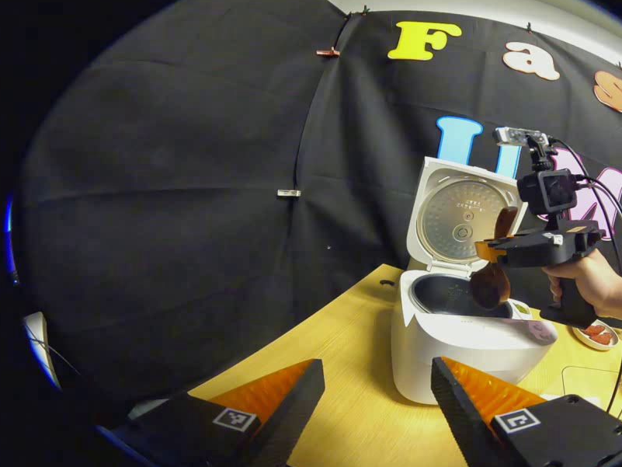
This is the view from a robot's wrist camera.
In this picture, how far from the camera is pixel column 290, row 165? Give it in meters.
roughly 0.924 m
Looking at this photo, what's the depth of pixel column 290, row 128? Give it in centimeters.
roughly 86.0 cm
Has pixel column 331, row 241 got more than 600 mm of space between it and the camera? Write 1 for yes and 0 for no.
1
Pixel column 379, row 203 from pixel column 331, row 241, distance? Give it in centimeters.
roughly 26.1 cm
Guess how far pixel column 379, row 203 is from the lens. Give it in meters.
roughly 0.884 m
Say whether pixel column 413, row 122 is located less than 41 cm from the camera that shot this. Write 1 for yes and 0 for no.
0
